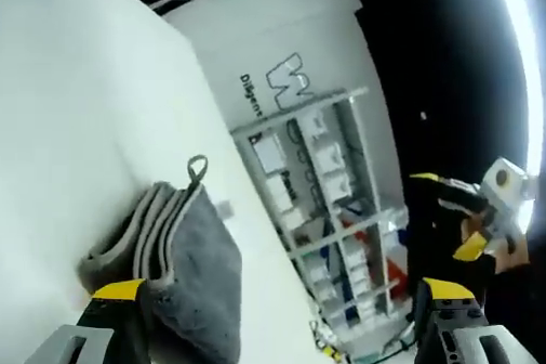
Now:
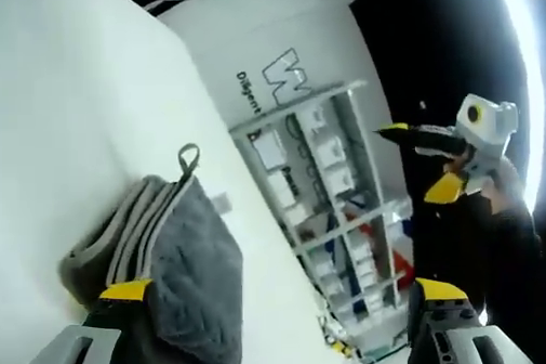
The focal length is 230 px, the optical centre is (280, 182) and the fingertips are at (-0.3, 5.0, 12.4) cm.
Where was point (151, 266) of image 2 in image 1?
[171, 269]
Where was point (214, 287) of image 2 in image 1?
[218, 289]
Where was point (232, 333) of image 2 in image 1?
[233, 331]
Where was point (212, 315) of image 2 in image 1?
[216, 315]
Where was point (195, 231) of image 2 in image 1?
[202, 236]
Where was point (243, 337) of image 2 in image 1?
[241, 336]
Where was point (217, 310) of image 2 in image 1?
[220, 310]
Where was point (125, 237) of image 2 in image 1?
[143, 241]
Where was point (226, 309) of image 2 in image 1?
[227, 309]
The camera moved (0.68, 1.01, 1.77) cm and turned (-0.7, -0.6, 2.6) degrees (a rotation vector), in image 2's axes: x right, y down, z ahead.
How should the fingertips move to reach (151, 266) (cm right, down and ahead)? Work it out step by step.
Match in image 1: (171, 269)
Lens distortion: too large to triangulate
Estimated depth ≈ 12.5 cm
Right of the camera ≈ -8.4 cm
Down from the camera ≈ 5.5 cm
From the fingertips = (right, down, depth) - fingertips = (-8.4, 5.5, 12.5) - (-0.3, 5.0, 12.4) = (-8.1, 0.5, 0.1) cm
Would closing now pinch that exact spot? no
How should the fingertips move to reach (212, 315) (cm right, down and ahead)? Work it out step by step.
Match in image 1: (216, 315)
Lens distortion: too large to triangulate
Estimated depth ≈ 15.6 cm
Right of the camera ≈ -5.5 cm
Down from the camera ≈ 10.6 cm
From the fingertips = (right, down, depth) - fingertips = (-5.5, 10.6, 15.6) - (-0.3, 5.0, 12.4) = (-5.2, 5.6, 3.2) cm
Would closing now pinch that exact spot? no
